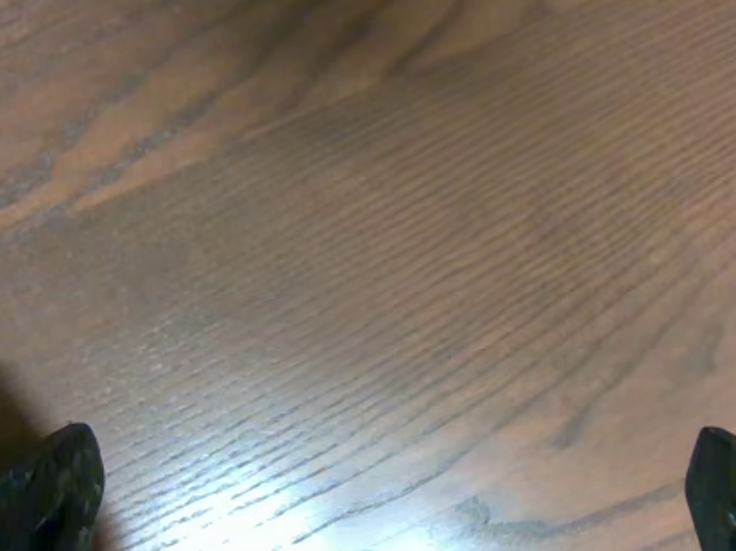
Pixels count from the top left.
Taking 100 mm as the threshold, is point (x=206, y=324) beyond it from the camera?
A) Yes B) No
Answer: A) Yes
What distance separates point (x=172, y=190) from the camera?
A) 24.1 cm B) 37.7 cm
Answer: A) 24.1 cm
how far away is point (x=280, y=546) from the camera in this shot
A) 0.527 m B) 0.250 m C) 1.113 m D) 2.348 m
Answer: B) 0.250 m
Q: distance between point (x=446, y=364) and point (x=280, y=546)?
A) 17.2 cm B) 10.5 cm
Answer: B) 10.5 cm
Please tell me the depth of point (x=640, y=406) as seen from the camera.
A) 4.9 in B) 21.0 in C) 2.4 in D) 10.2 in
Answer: D) 10.2 in
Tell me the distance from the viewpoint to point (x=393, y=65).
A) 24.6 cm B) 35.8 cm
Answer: A) 24.6 cm
